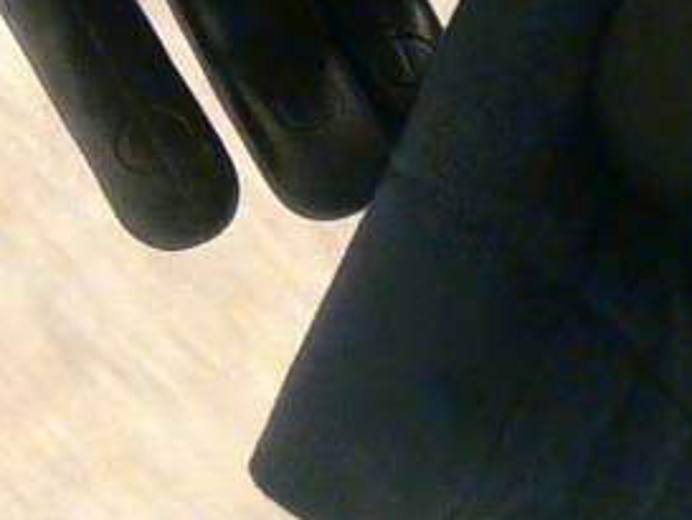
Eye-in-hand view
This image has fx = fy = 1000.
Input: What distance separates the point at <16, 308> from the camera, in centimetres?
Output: Around 75.6 centimetres.
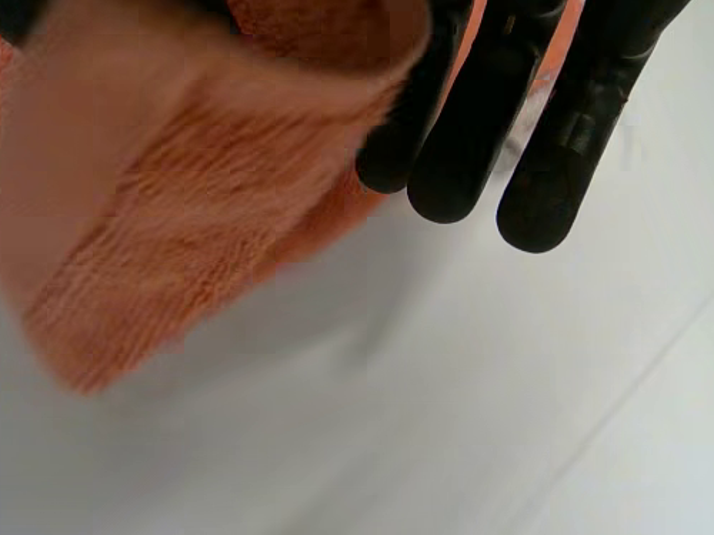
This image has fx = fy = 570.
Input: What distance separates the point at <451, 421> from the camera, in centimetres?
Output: Around 22.2 centimetres.
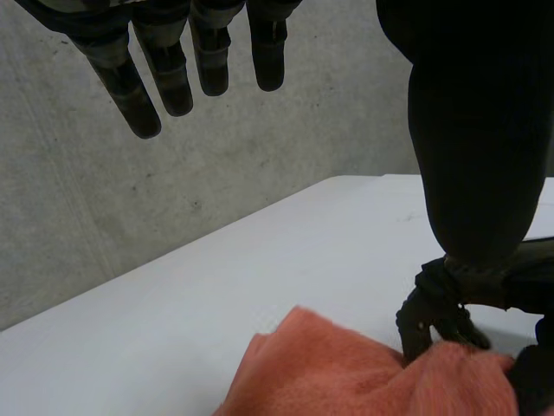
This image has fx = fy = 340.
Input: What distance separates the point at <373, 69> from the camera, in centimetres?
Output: Around 108.5 centimetres.
